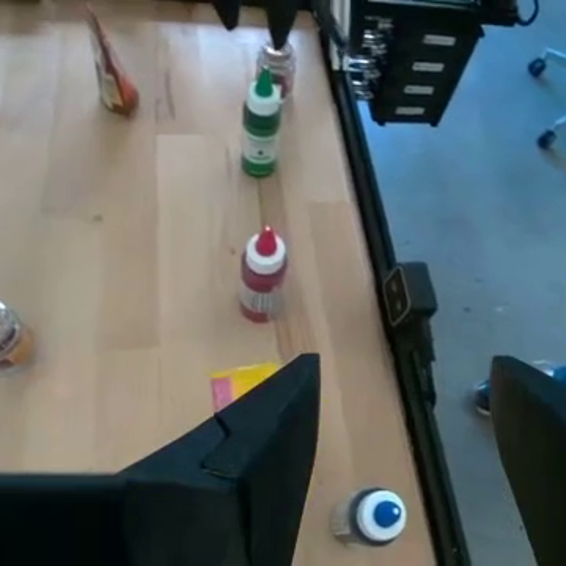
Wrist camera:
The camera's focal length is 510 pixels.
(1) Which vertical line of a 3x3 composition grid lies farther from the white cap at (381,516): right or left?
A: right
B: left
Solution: B
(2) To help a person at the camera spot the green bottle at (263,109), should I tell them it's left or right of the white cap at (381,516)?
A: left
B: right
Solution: A
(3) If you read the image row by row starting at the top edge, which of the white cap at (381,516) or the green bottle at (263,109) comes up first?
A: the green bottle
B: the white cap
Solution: A
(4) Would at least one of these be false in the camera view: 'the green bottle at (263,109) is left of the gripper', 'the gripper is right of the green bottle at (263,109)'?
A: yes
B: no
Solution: B
